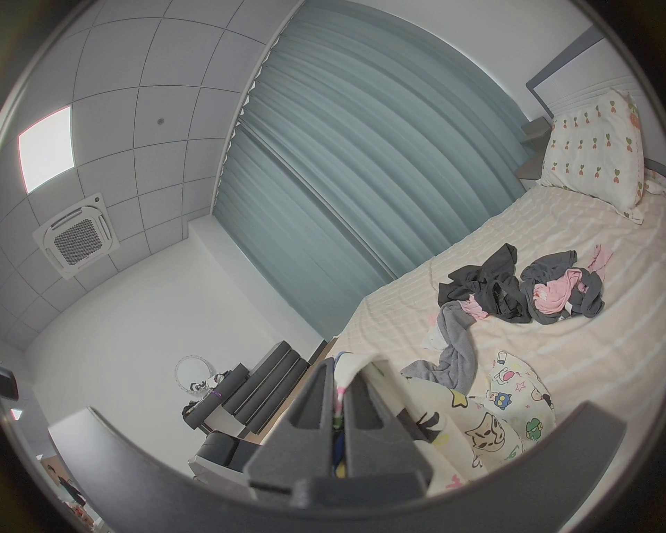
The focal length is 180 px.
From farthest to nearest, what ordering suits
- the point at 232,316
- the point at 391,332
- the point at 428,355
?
the point at 232,316, the point at 391,332, the point at 428,355

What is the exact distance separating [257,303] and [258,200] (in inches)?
55.17

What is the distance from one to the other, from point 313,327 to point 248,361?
1.082 meters

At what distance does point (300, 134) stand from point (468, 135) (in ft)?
4.581

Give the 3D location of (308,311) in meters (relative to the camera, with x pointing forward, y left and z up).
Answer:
(2.539, 0.343, -0.637)

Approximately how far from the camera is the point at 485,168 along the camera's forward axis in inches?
36.13

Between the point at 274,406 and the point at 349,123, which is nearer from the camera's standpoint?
the point at 349,123

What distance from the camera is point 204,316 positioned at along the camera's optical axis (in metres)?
2.208

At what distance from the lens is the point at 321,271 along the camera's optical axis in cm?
208.2

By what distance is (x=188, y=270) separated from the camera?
2.380 metres

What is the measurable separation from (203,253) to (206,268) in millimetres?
258

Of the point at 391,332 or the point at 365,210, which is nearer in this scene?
the point at 391,332

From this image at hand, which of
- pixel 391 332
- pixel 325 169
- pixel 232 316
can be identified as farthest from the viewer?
pixel 232 316

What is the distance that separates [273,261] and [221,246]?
96.9cm

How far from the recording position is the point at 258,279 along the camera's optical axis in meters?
2.634

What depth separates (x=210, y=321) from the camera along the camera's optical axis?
2227 mm

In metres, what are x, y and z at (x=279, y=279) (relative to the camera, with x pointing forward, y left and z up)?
(2.537, 0.776, -0.182)

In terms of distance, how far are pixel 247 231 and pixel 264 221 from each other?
0.445 metres

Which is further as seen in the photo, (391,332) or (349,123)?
(349,123)

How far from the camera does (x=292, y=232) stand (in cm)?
201.1

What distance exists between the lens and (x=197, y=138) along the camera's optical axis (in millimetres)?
1451

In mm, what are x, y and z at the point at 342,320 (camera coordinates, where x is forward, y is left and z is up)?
(2309, -126, -709)

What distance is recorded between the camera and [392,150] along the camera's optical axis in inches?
46.38
